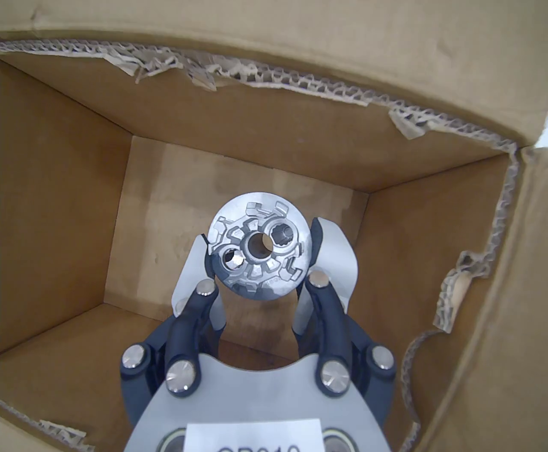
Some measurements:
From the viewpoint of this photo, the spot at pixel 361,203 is 23 centimeters away.
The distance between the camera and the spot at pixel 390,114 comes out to 9 centimeters.
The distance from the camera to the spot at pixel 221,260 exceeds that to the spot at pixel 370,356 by 4 centimeters.
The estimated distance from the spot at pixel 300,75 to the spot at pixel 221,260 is 9 centimeters.
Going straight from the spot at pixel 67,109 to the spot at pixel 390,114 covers 24 centimeters.
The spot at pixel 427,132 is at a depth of 9 centimeters.
